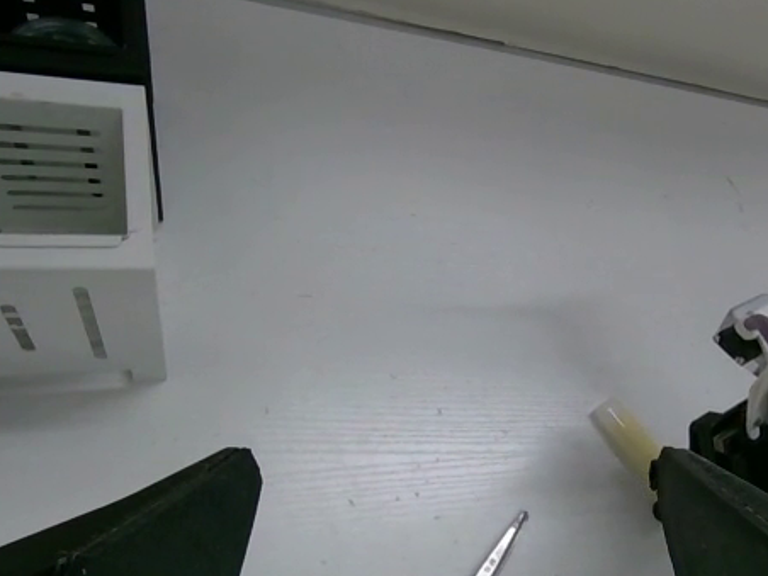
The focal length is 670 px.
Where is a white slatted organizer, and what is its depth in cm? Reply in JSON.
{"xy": [45, 267], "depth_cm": 28.0}
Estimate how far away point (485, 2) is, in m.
0.609
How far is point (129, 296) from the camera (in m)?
0.313
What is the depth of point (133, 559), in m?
0.098
